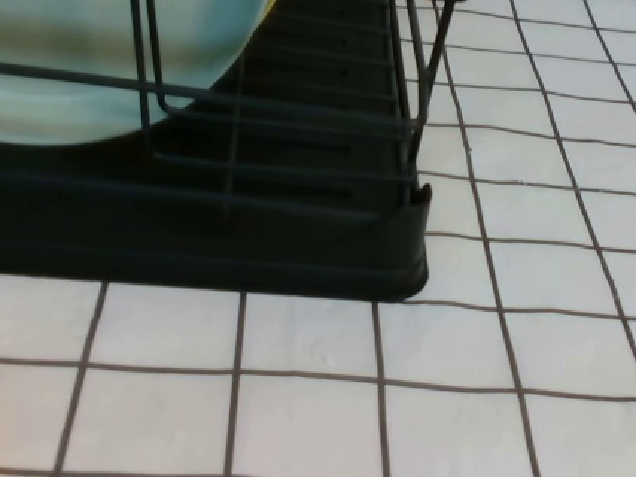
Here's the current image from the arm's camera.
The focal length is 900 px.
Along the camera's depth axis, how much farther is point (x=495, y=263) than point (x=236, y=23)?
0.055 metres
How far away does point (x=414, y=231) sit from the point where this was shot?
0.370 metres
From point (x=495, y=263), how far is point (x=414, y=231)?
0.051 metres
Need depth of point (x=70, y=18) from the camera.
0.352 metres
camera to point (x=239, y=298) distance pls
0.361 metres
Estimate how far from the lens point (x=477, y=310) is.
0.375 metres
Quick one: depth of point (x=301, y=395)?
0.330 metres
